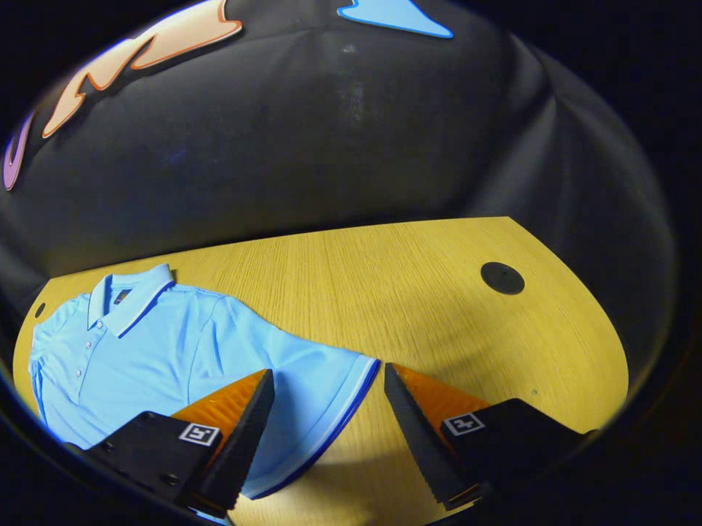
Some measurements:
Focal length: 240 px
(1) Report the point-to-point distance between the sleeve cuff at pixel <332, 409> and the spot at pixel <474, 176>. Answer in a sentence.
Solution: Taking depth into account, the sleeve cuff at pixel <332, 409> and the spot at pixel <474, 176> are 38.2 centimeters apart.
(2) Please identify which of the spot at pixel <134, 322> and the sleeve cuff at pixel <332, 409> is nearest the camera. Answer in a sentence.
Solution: Of the spot at pixel <134, 322> and the sleeve cuff at pixel <332, 409>, the shallower in depth is the sleeve cuff at pixel <332, 409>.
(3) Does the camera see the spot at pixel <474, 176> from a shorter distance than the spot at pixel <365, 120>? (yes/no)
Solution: No.
